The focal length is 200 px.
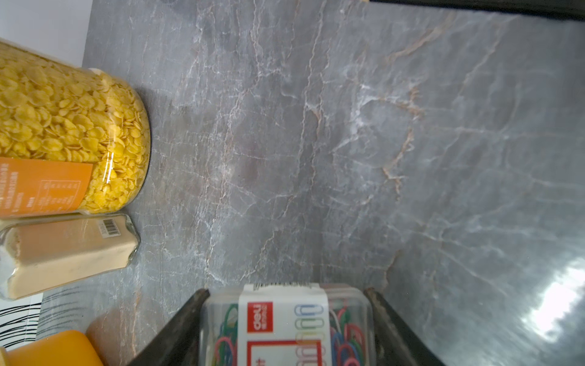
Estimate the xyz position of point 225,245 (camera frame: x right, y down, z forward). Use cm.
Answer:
(-4.6, 4.5, 15.6)

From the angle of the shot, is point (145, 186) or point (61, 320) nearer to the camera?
point (145, 186)

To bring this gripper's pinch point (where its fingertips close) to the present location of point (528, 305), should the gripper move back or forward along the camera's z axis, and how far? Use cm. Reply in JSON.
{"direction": "back", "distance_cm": 1.7}

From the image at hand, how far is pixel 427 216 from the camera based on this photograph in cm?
9.4

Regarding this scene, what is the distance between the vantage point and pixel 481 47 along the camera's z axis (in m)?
0.085

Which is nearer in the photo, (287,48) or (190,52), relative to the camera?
(287,48)

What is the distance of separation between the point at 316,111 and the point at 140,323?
10.41 inches

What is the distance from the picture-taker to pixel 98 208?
196 millimetres

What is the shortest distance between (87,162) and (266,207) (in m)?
0.152

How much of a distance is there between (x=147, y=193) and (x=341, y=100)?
204 millimetres

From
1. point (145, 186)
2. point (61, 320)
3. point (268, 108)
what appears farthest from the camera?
point (61, 320)

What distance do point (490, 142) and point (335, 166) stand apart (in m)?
0.064

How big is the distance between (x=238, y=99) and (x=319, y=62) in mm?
63

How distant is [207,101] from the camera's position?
0.548 ft

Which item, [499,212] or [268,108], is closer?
[499,212]

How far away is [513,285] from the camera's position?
8.0cm

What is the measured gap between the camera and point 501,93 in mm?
82

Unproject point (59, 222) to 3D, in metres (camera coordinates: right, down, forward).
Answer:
(-0.198, 0.033, 0.179)

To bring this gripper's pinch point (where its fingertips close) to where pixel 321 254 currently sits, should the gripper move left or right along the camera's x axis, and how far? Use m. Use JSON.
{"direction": "right", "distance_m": 0.020}

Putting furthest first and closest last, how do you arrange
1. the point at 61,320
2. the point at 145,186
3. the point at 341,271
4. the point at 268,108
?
the point at 61,320 > the point at 145,186 > the point at 268,108 > the point at 341,271

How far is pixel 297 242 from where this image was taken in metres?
0.126

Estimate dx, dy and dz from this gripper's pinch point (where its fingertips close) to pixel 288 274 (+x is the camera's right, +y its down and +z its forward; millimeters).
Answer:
(1, 3, 34)

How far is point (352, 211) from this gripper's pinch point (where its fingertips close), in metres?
0.053

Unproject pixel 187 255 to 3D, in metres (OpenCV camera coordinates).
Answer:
(-0.086, 0.059, 0.178)

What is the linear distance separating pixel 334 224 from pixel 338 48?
0.091 metres

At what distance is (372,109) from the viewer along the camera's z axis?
4.16 inches

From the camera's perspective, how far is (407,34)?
0.323 feet
